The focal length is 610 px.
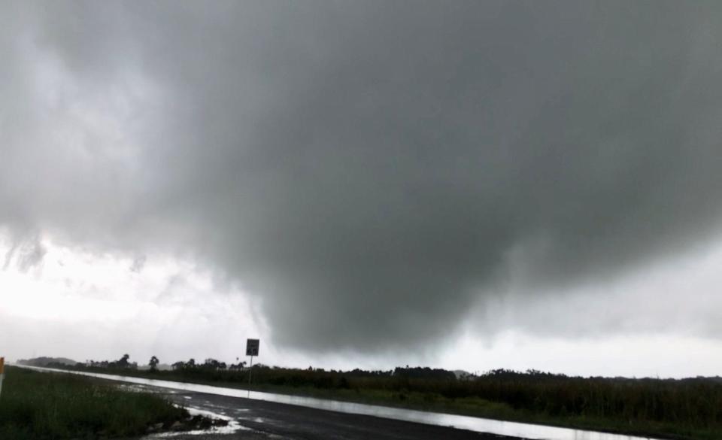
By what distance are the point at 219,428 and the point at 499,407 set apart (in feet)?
82.0

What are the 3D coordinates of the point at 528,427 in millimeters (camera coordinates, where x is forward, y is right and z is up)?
(25094, 6833, -8476)

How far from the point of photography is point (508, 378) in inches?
2169

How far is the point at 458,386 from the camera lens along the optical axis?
50.1 meters

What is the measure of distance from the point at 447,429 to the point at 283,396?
24.2m

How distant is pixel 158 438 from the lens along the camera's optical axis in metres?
15.5

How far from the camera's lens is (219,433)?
16734 millimetres

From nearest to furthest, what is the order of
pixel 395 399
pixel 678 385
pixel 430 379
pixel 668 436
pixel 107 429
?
pixel 107 429 < pixel 668 436 < pixel 678 385 < pixel 395 399 < pixel 430 379

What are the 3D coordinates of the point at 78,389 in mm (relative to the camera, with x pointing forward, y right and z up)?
(26125, -12005, -7226)

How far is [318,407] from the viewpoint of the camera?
101 feet

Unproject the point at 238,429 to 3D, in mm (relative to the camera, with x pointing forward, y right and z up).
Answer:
(17859, -3552, -6098)

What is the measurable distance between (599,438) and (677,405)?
1321cm

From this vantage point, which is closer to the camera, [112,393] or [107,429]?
[107,429]

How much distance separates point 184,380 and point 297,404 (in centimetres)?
3742

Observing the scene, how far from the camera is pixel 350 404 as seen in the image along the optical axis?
3594 centimetres

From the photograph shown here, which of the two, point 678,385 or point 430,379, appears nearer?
point 678,385

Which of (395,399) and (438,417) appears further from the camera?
(395,399)

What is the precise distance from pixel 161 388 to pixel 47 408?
2793 centimetres

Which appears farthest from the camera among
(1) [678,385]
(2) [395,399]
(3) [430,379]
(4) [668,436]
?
(3) [430,379]

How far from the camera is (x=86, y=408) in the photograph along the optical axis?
18094 mm

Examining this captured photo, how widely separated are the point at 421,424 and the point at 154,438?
10193mm

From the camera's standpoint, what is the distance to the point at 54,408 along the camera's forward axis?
17.2 meters

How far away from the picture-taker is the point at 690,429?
86.0 ft
